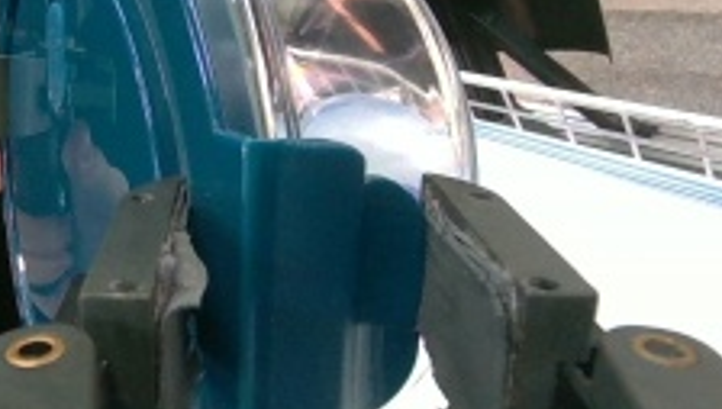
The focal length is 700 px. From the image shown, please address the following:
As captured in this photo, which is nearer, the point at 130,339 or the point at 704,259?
the point at 130,339

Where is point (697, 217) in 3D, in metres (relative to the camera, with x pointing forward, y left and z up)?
(0.195, -0.084, -0.003)

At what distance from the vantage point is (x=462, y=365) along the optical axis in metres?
0.087

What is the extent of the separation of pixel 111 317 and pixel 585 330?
4.7cm

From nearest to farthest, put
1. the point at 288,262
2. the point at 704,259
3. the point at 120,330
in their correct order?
1. the point at 120,330
2. the point at 288,262
3. the point at 704,259

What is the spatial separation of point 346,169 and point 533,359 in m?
0.030

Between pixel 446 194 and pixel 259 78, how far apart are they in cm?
2.9

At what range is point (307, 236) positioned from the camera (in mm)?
87

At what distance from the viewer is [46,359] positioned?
0.061 meters

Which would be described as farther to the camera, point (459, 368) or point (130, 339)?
point (459, 368)

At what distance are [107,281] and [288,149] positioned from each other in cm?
2.7

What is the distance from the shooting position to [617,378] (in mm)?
69

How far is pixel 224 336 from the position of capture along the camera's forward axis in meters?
0.091

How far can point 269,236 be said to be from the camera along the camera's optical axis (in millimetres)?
85

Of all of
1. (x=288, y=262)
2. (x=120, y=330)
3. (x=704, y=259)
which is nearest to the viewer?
(x=120, y=330)

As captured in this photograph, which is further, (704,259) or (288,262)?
(704,259)

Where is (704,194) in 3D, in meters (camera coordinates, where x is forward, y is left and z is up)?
(0.198, -0.087, 0.003)

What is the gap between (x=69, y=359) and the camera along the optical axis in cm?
6.1

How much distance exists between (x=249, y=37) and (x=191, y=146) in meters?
0.017

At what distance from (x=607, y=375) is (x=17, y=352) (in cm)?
5.6

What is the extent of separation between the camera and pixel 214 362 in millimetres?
94

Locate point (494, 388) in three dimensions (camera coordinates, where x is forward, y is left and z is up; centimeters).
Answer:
(7.8, -1.4, -1.9)

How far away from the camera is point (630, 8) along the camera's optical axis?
181.9cm
